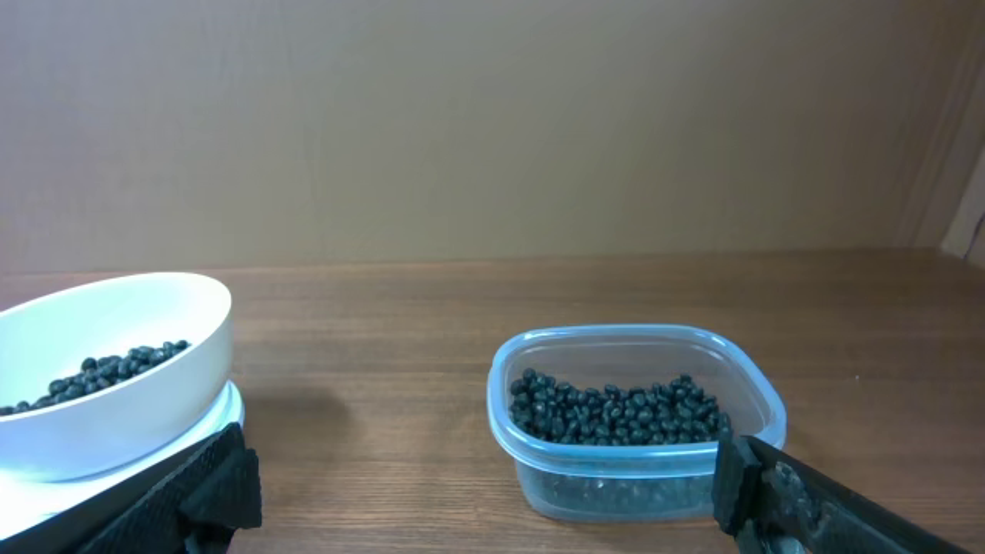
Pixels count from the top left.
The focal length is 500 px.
In my own camera frame, to point at the scale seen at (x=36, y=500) I have to go down.
Relative to the camera, the scale sits at a depth of 27.2 cm.
For alignment with the scale, the direction of travel is left.
